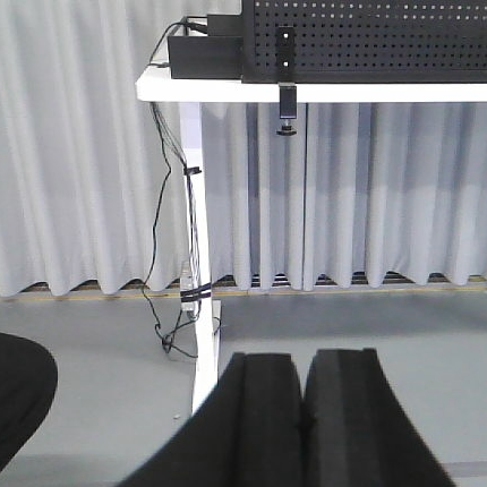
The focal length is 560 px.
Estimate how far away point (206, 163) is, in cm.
174.3
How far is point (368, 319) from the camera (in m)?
1.818
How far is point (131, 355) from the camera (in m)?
1.616
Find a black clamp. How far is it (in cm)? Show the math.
Location: (284, 36)
Endpoints: (285, 26), (287, 135)
Size in pixels = √((287 − 285)² + (135 − 26)²) = 109 px
Physical size ≈ 18.2 cm
Depth = focal length × physical size ÷ size in pixels = 560 × 18.2 ÷ 109 = 93.5 cm
